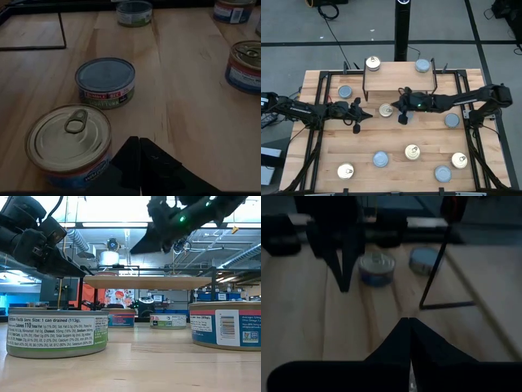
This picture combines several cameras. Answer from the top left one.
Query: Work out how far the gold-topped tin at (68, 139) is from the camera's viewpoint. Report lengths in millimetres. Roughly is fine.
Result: Approximately 214mm
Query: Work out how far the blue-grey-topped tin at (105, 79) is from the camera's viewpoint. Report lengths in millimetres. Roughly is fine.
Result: Approximately 297mm
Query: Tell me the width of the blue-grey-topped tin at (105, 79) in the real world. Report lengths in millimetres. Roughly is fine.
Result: Approximately 79mm
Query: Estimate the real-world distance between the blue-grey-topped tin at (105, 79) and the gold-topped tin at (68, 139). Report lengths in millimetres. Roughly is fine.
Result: Approximately 113mm
